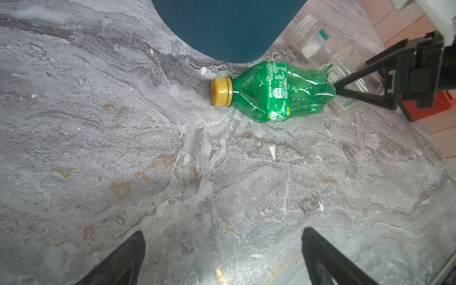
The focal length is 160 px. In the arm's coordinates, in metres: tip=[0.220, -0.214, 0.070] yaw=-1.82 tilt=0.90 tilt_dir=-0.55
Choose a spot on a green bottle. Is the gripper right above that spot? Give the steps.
Green bottle: pixel (277, 91)
Spot straight below the gripper: (198, 230)
Error right in the image ~ 0.078 m
Error up in the image ~ 0.139 m
Image right, in the arm's axes = (cos(yaw), sin(yaw)) = (cos(-1.82), sin(-1.82)) = (-0.247, -0.969)
Image up, in the arm's axes = (-sin(yaw), cos(yaw)) = (0.969, -0.247)
Move = error right * image right + error up * image up = 0.078 * (-0.247, -0.969) + 0.139 * (0.969, -0.247) = (0.115, -0.110) m
Goal = tip + move = (0.220, -0.214) + (0.115, -0.110) = (0.335, -0.324) m
Length of the move = sqrt(0.115**2 + (-0.110)**2) = 0.159 m
Lined up (within 0.02 m)? 0.159 >= 0.02, so no
